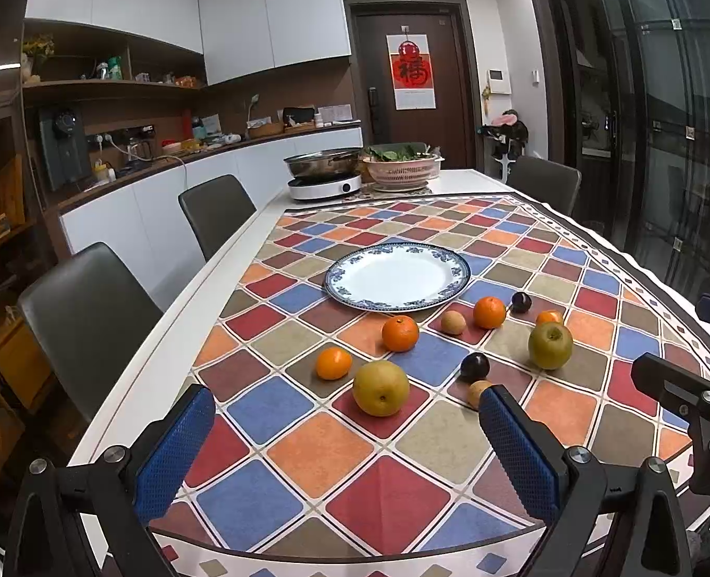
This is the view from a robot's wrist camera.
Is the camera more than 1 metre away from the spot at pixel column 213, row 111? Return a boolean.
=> true
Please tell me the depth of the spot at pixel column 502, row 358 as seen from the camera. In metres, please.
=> around 0.31 metres
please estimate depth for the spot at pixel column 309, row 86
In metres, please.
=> around 2.02 metres
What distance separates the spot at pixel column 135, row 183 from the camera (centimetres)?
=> around 98 centimetres
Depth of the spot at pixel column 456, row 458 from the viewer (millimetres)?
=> around 218 millimetres
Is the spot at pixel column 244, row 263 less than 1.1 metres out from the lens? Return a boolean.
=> true
